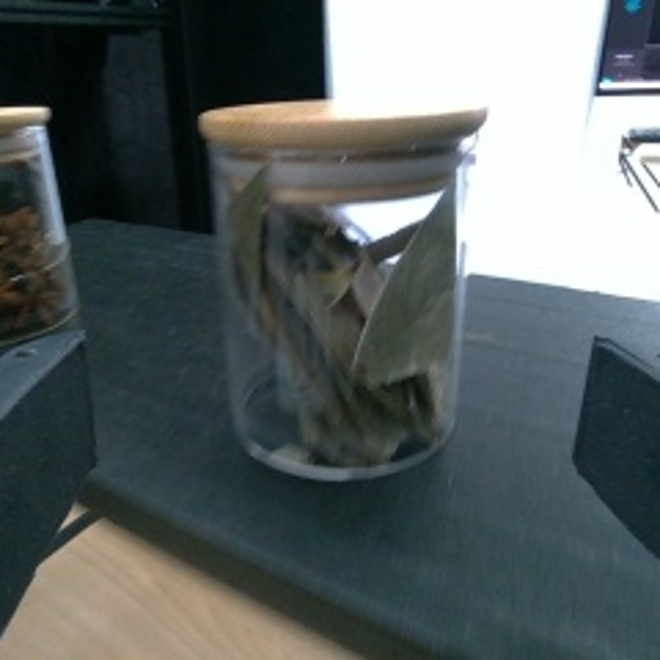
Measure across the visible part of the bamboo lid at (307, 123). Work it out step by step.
Actual size: about 6.2 cm
Endpoints: (199, 123), (482, 123)
Size in pixels = 482 - 199 = 283 px
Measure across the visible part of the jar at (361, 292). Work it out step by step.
Actual size: about 5.9 cm
Endpoints: (223, 287), (462, 296)
Size in pixels = sqrt((462 - 223)^2 + (296 - 287)^2) = 239 px
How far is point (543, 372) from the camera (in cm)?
19.2
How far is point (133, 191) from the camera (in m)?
1.556
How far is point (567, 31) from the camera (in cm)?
144.5
